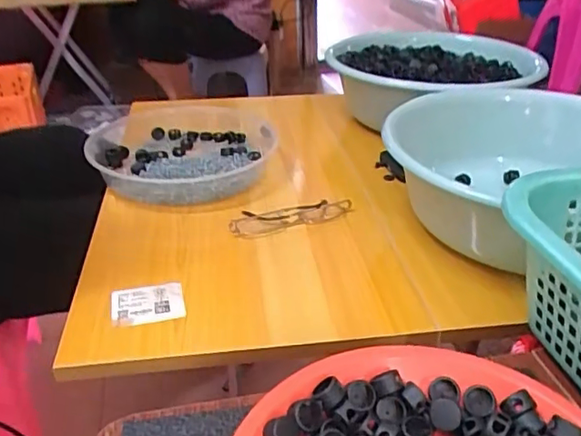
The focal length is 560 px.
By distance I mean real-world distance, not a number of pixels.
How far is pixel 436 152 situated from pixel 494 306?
0.212 metres

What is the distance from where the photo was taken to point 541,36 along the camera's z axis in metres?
2.497

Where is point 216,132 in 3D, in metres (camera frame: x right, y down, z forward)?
(-0.104, -0.120, 0.795)

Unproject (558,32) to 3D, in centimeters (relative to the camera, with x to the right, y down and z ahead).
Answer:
(111.2, -76.8, 234.1)

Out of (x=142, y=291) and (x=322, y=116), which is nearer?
(x=142, y=291)

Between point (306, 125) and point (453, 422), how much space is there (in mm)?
763

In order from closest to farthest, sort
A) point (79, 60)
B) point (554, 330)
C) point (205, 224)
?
point (554, 330) → point (205, 224) → point (79, 60)

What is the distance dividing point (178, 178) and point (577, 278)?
41.6 cm

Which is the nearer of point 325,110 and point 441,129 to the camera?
point 441,129

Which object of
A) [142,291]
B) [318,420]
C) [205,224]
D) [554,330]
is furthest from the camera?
[205,224]

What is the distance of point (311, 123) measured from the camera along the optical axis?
3.287ft

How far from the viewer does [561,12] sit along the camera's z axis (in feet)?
7.534

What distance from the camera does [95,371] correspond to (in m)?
0.426

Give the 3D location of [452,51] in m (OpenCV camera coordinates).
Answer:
(0.259, -0.266, 0.905)

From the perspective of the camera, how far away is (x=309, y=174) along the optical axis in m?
1.144

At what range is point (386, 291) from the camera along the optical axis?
61.1 cm

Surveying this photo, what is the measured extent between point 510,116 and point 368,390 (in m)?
0.452

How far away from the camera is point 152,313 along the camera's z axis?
0.470 m

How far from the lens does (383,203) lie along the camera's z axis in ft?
2.236

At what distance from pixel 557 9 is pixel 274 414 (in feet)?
8.231

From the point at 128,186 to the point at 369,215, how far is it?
0.920 ft

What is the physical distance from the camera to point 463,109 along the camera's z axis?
0.649 meters
